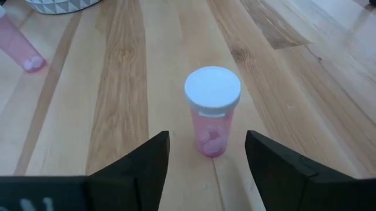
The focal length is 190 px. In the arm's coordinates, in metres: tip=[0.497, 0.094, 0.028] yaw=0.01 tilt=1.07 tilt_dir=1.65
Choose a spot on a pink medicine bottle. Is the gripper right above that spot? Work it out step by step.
Pink medicine bottle: at (211, 111)
Going straight down, the gripper lands at: (208, 138)
Offset right in the image ≈ 0.003 m
Offset up in the image ≈ -0.002 m
Image right, in the arm's axes = (cos(yaw), sin(yaw)) = (cos(0.01), sin(0.01)) = (1.000, 0.010)
Image up, in the arm's axes = (-sin(yaw), cos(yaw)) = (-0.010, 1.000)
Move = offset right * image right + offset up * image up = 0.003 * (1.000, 0.010) + (-0.002) * (-0.010, 1.000) = (0.003, -0.002) m
Target = tip + move = (0.497, 0.094) + (0.003, -0.002) = (0.500, 0.092) m
Length of the move = sqrt(0.003^2 + (-0.002)^2) = 0.004 m
Lined up (within 0.02 m)? 0.004 < 0.02, so yes
